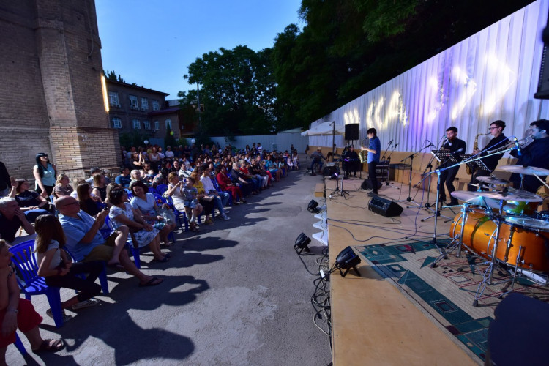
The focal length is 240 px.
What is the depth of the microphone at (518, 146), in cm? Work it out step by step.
Opposite edges: (513, 136), (519, 154)
True size across the line of sight ≈ 20.1 cm
Size in pixels = √((519 - 513)² + (154 - 136)²) = 19 px
Distance = focal length × true size / size in pixels = 240 × 20.1 / 19 = 253.9 cm
